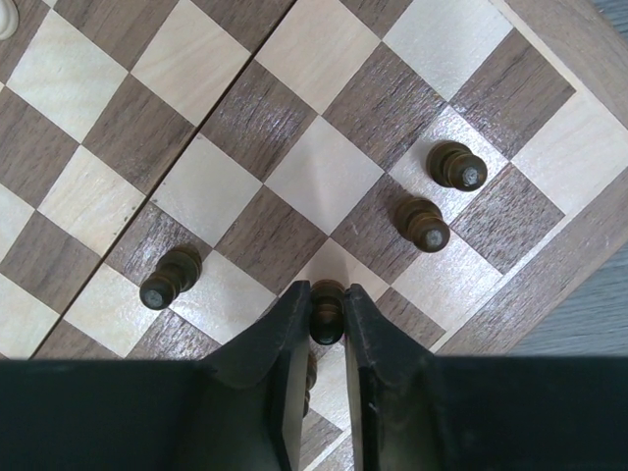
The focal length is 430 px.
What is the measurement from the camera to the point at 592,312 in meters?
0.182

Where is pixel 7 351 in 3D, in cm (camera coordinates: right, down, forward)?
(-12.2, 4.7, 17.3)

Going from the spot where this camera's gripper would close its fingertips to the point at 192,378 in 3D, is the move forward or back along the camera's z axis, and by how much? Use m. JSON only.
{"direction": "back", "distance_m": 0.110}

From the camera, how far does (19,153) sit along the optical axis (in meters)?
0.152

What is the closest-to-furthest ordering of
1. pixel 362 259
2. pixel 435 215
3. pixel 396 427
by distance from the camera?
pixel 396 427 < pixel 435 215 < pixel 362 259

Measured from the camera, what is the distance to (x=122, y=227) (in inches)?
6.16

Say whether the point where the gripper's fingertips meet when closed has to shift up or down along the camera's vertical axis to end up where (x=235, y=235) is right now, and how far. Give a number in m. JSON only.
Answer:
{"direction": "up", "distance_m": 0.020}

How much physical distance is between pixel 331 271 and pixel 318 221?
20 mm

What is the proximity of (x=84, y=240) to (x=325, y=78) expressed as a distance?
0.343 ft

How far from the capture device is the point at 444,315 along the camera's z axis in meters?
0.160

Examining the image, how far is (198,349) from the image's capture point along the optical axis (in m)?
0.169

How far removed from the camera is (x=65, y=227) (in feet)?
0.517

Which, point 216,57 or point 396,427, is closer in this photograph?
point 396,427

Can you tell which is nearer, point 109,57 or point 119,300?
point 109,57

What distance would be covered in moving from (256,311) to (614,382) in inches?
5.54

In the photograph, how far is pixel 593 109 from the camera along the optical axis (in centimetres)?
13.7

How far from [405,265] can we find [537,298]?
0.053m

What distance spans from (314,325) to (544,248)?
89 millimetres

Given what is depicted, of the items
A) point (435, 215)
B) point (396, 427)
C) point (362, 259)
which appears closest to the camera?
point (396, 427)

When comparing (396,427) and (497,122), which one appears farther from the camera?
(497,122)

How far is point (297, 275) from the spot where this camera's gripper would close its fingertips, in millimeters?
14

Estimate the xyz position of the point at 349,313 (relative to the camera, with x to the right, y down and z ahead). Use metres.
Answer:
(0.010, 0.021, 0.112)

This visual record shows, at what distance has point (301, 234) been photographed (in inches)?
6.06

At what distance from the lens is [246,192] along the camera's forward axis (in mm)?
151

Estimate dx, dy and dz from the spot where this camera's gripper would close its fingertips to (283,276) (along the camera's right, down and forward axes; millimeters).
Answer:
(-15, -5, 10)

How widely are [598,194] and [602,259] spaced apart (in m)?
0.025

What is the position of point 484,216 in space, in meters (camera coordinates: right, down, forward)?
(0.061, -0.007, 0.149)
